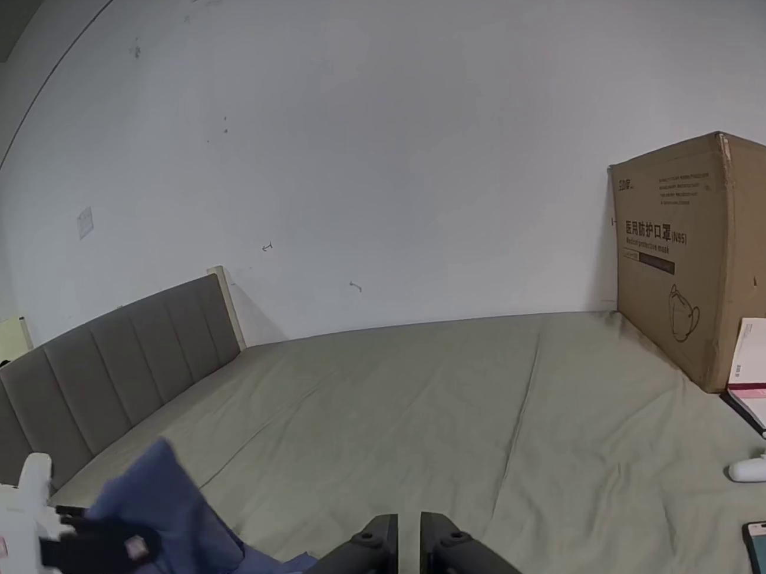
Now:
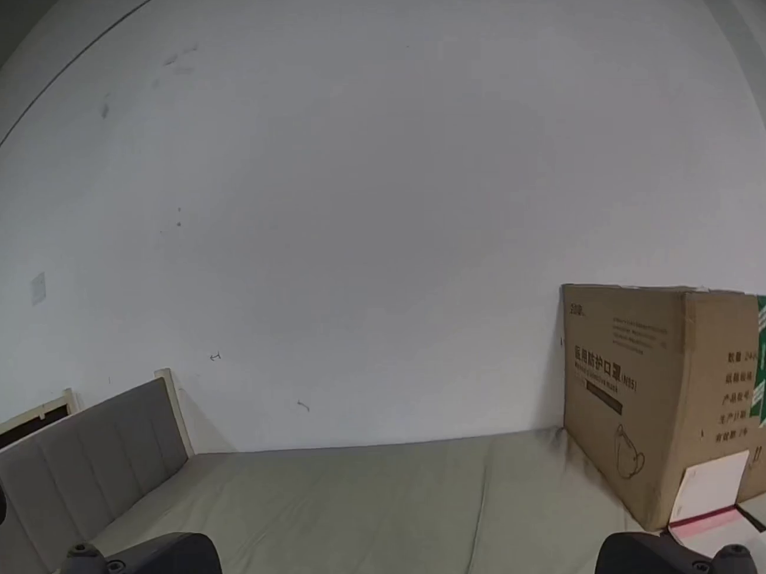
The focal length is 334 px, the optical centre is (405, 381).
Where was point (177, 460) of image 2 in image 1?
[229, 352]
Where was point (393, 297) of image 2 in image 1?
[443, 173]
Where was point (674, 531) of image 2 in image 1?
[734, 393]
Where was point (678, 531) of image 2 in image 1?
[737, 393]
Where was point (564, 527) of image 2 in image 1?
[621, 378]
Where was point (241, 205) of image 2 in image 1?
[288, 104]
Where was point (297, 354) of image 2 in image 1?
[349, 234]
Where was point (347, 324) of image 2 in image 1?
[398, 201]
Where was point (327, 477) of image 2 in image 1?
[379, 346]
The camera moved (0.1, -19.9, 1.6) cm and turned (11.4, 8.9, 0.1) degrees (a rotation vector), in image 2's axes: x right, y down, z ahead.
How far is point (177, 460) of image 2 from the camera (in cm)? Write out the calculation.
In image 1: (229, 352)
Lens distortion: too large to triangulate
Depth by eye: about 112.8 cm
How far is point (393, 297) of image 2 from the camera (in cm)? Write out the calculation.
In image 1: (443, 173)
Lens distortion: too large to triangulate
Depth by eye: about 103.7 cm
